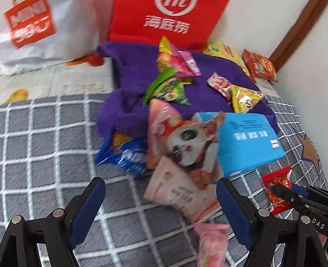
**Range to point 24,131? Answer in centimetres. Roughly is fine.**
Roughly 16 cm.

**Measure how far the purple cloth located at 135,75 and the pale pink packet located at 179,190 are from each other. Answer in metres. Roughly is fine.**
Around 0.22 m.

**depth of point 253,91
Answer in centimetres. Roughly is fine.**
Approximately 29 cm.

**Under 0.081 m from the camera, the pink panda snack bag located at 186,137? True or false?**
False

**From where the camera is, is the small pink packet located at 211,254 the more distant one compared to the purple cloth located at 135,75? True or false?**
False

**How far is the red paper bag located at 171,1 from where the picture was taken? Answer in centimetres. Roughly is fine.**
Depth: 24 cm.

